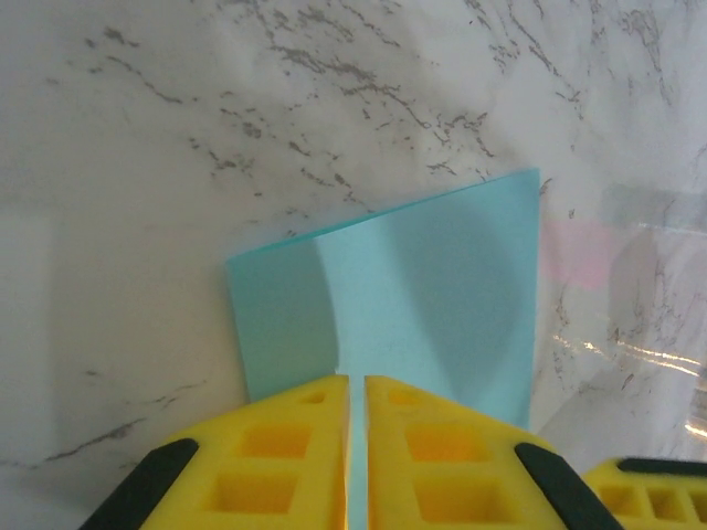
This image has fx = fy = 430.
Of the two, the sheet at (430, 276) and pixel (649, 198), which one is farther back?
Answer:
pixel (649, 198)
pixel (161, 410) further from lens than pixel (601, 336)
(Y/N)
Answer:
N
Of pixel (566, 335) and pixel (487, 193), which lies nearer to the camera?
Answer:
pixel (487, 193)
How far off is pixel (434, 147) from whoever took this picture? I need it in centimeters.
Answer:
9.7 cm
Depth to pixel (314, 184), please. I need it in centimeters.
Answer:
7.9 cm
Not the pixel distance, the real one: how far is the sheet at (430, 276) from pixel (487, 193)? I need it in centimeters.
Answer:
2.8 cm
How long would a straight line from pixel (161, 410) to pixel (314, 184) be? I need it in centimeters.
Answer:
4.6 cm
